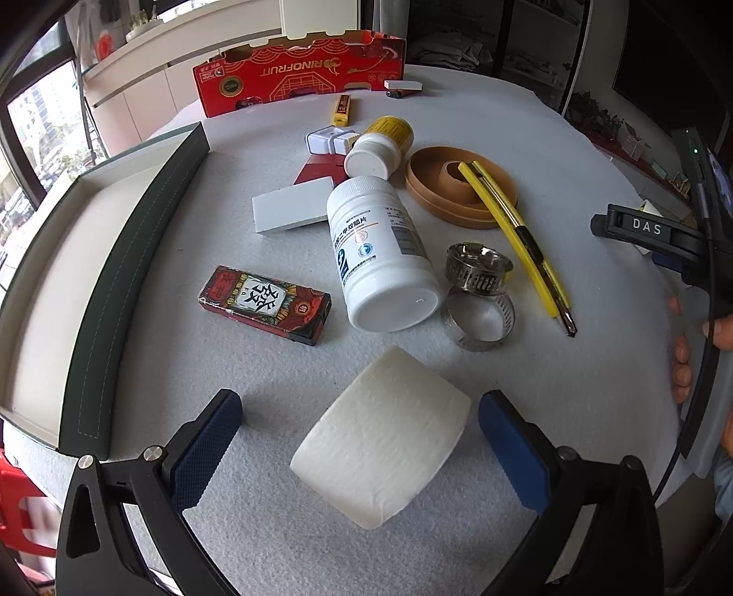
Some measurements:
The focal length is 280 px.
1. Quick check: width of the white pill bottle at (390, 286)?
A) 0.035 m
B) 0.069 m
A
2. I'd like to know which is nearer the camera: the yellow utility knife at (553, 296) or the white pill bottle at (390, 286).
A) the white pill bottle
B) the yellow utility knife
A
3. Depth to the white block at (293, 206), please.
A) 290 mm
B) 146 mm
B
